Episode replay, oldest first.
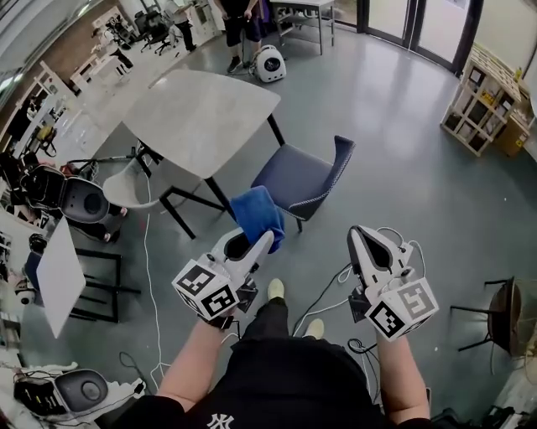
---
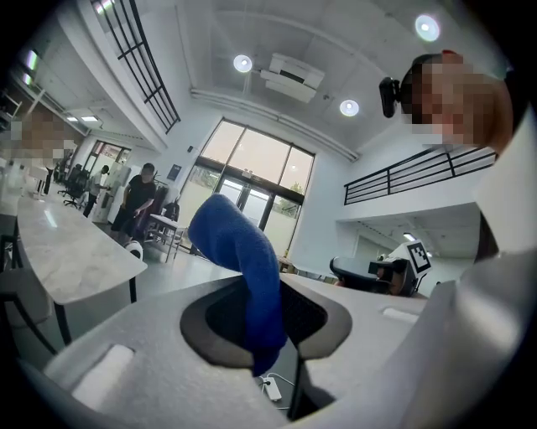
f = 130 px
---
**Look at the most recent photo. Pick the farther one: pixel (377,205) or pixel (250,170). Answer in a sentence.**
As for pixel (377,205) and pixel (250,170), the farther away is pixel (250,170).

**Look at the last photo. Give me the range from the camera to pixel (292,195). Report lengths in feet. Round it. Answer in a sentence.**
The distance between the lens and pixel (292,195) is 12 ft.

